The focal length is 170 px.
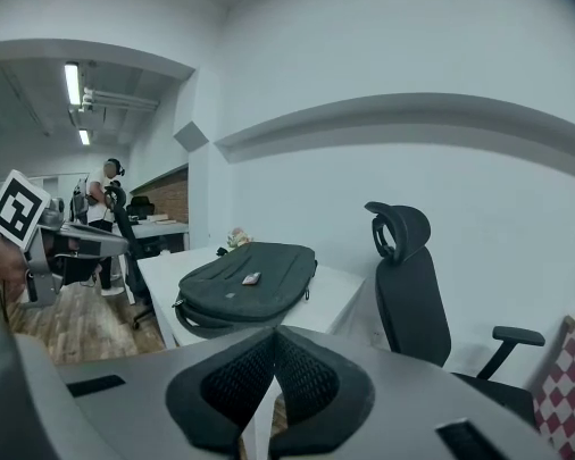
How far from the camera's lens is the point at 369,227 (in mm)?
775

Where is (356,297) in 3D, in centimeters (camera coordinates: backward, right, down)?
(-51.7, 22.7, 21.6)

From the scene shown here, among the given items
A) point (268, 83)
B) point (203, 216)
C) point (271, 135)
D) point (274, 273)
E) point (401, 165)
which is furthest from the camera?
point (203, 216)

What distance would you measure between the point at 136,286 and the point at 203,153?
3.680ft

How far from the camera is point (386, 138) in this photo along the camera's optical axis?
684mm

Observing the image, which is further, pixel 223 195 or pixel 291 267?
pixel 223 195

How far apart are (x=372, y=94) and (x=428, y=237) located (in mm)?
584

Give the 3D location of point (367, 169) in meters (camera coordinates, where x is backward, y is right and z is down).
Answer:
(-0.754, 0.376, -0.285)

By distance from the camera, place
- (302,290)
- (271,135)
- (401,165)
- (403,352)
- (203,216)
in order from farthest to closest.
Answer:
(203,216)
(271,135)
(401,165)
(302,290)
(403,352)

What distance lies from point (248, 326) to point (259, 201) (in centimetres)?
95.6

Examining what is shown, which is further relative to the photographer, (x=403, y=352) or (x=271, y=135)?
(x=271, y=135)

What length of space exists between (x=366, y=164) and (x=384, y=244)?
44.5cm

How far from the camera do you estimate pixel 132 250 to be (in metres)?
0.903

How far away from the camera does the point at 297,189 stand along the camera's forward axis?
3.216 feet

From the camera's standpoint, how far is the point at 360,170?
773mm

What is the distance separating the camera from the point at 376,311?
2.537ft

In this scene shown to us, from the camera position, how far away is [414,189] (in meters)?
0.647

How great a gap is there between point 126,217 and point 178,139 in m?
0.798

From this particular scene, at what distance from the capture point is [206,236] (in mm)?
1264

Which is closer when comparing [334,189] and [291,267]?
[291,267]

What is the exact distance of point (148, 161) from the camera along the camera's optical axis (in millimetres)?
2452

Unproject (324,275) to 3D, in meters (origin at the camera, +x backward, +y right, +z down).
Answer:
(-0.620, 0.139, 0.169)

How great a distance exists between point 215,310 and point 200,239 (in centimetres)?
118.9
